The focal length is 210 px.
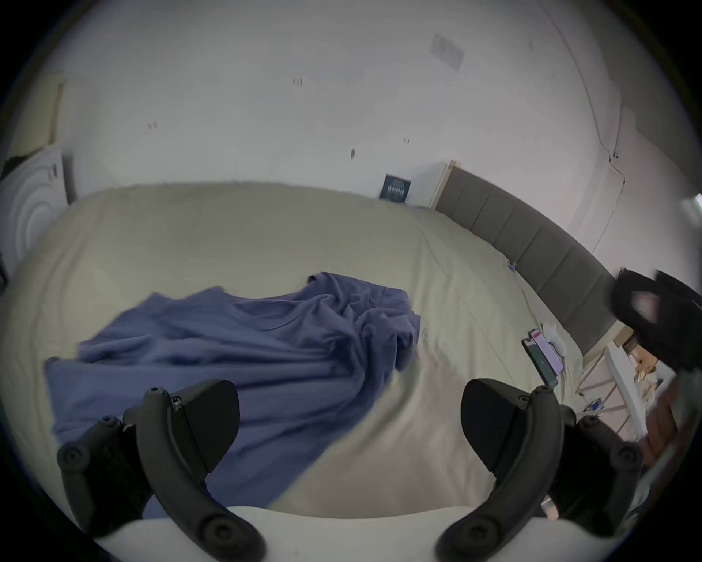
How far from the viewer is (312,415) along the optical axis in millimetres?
203

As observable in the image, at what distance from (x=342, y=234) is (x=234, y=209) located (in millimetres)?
345

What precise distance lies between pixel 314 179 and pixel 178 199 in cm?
62.2

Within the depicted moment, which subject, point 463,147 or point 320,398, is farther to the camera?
point 463,147

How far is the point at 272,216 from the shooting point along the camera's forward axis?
569 mm

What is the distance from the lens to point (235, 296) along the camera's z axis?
0.300 m

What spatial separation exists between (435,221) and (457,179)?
1.159 ft

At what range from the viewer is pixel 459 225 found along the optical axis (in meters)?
1.055

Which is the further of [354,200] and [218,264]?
[354,200]

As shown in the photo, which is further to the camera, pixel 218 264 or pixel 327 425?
pixel 218 264

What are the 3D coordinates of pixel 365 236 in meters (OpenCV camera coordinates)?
(0.042, -0.138, 0.619)

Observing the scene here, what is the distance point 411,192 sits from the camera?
3.728 feet

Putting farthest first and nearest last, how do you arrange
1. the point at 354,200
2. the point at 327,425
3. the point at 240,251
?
1. the point at 354,200
2. the point at 240,251
3. the point at 327,425

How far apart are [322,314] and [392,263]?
0.278 metres

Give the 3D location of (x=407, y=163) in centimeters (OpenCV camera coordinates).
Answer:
(31.3, -65.7, 101.3)

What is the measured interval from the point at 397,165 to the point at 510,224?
65.6 cm

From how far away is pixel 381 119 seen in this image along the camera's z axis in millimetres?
815

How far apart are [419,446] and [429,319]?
245 mm

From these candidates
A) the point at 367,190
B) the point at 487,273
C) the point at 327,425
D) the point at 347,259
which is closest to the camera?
the point at 327,425

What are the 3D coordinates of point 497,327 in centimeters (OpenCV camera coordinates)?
(37.4, 11.8, 44.2)

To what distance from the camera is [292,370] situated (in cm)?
23.7

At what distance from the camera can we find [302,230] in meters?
0.544

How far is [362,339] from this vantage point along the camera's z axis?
0.296 m
